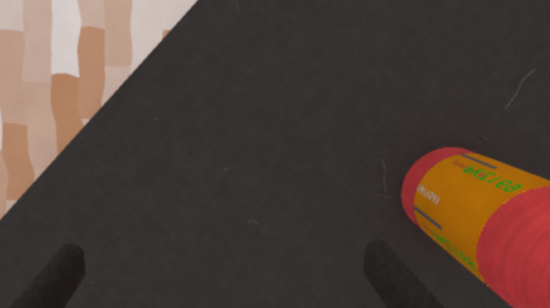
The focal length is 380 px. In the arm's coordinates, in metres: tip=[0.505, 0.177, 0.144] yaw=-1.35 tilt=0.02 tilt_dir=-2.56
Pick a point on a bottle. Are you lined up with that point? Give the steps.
Bottle: pixel (498, 227)
Where the gripper would land: (222, 162)
Gap right in the image: about 0.108 m
Gap up in the image: about -0.007 m
Image right, in the arm's axes = (cos(yaw), sin(yaw)) = (cos(-1.35), sin(-1.35)) = (0.219, -0.976)
Image up, in the arm's axes = (-sin(yaw), cos(yaw)) = (0.976, 0.219)
Move = gap right * image right + gap up * image up = 0.108 * (0.219, -0.976) + (-0.007) * (0.976, 0.219) = (0.017, -0.107) m
New position = tip + move = (0.505, 0.177) + (0.017, -0.107) = (0.522, 0.070) m
Distance to move = sqrt(0.017^2 + (-0.107)^2) = 0.108 m
Lined up (within 0.02 m)? 0.108 >= 0.02, so no
